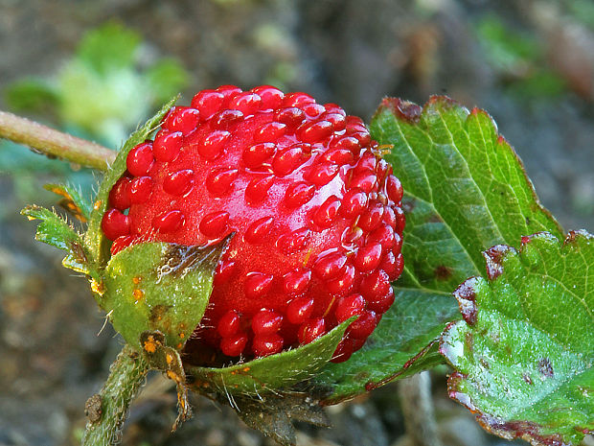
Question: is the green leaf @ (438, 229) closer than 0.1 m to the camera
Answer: yep

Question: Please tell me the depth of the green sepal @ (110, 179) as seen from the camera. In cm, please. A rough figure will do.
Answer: Roughly 4 cm.

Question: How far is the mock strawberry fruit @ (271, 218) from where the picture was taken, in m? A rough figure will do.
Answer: The mock strawberry fruit @ (271, 218) sits about 0.04 m away.

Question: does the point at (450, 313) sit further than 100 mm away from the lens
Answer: nope

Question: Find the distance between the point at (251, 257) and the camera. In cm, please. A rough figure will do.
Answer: It's about 4 cm away.

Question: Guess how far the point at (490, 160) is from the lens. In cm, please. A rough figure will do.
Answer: It's roughly 5 cm from the lens.

